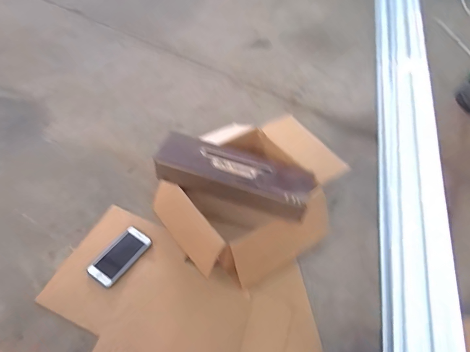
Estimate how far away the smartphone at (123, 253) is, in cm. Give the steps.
Opposite edges: (95, 280), (143, 232)
True size parallel to the image plane ~ 17.0 cm
Size in pixels = sqrt((143 - 95)**2 + (280 - 232)**2) = 68 px
Focal length ~ 330 px
Distance = focal length * true size / size in pixels = 330 * 17.0 / 68 = 82.5 cm
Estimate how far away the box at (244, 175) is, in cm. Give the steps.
Opposite edges: (156, 153), (308, 197)
True size parallel to the image plane ~ 38.6 cm
Size in pixels = sqrt((308 - 156)**2 + (197 - 153)**2) = 158 px
Distance = focal length * true size / size in pixels = 330 * 38.6 / 158 = 80.6 cm
